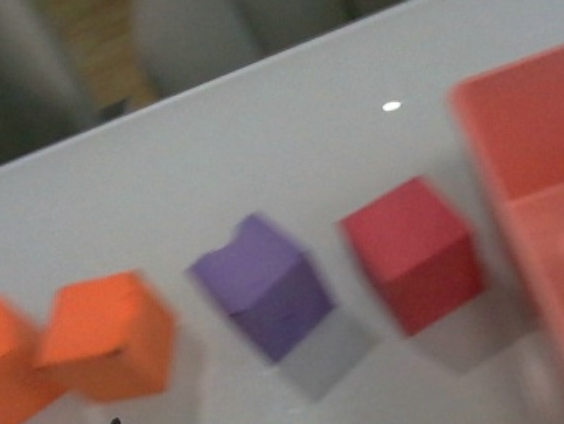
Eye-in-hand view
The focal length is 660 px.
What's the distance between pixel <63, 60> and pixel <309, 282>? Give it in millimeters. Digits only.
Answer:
549
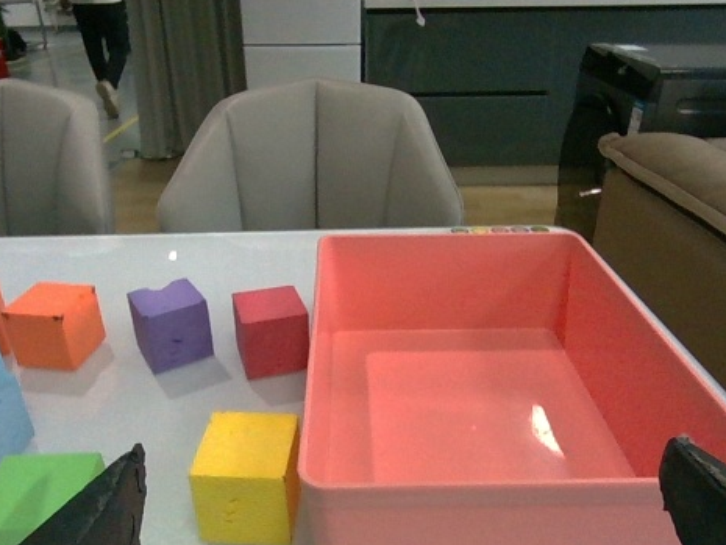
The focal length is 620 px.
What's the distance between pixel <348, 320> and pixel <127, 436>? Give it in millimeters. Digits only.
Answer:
243
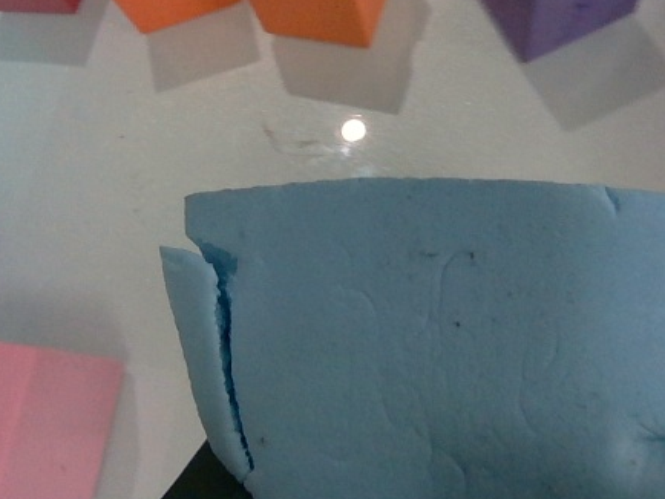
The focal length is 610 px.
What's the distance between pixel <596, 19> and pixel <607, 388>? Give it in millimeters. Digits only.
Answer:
265
